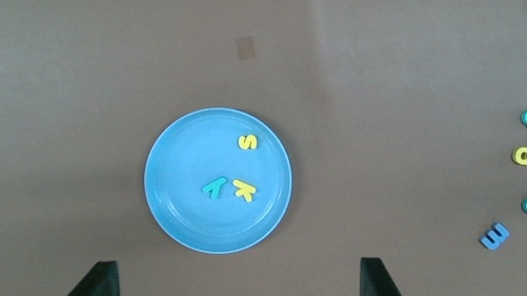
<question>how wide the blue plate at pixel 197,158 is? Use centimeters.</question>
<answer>Close to 19.8 cm.</answer>
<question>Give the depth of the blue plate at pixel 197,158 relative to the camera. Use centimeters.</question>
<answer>Close to 56.5 cm.</answer>
